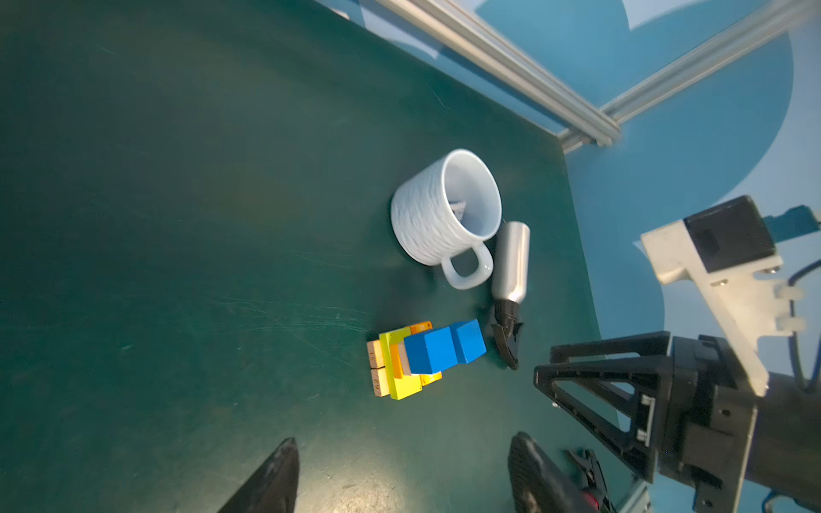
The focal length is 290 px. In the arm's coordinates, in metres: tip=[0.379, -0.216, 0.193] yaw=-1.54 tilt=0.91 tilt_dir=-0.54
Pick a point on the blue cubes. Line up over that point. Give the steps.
Blue cubes: at (443, 346)
Going straight down, the gripper lands at: (275, 401)
Gap right in the picture ≈ 0.106 m
Gap up in the picture ≈ 0.039 m
Picture right, in the arm's axes = (cos(yaw), sin(yaw)) = (cos(-1.54), sin(-1.54)) = (0.031, -1.000)
Picture up, in the arm's axes = (-sin(yaw), cos(yaw)) = (1.000, 0.031)
Move = gap right * picture right + gap up * picture up = 0.106 * (0.031, -1.000) + 0.039 * (1.000, 0.031) = (0.042, -0.105) m
Goal = tip + move = (0.379, -0.216) + (0.042, -0.105) = (0.421, -0.321) m
Distance to move = sqrt(0.042^2 + (-0.105)^2) = 0.113 m
Lined up already (within 0.02 m)? 0.113 >= 0.02, so no
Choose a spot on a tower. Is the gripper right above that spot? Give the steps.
Tower: at (400, 374)
Going straight down, the gripper lands at: (275, 401)
Gap right in the picture ≈ 0.096 m
Gap up in the picture ≈ 0.019 m
Picture right, in the arm's axes = (cos(yaw), sin(yaw)) = (cos(-1.54), sin(-1.54)) = (0.031, -1.000)
Picture up, in the arm's axes = (-sin(yaw), cos(yaw)) = (1.000, 0.031)
Move = gap right * picture right + gap up * picture up = 0.096 * (0.031, -1.000) + 0.019 * (1.000, 0.031) = (0.022, -0.095) m
Goal = tip + move = (0.379, -0.216) + (0.022, -0.095) = (0.401, -0.311) m
Distance to move = sqrt(0.022^2 + (-0.095)^2) = 0.098 m
Lined up (within 0.02 m)? 0.098 >= 0.02, so no
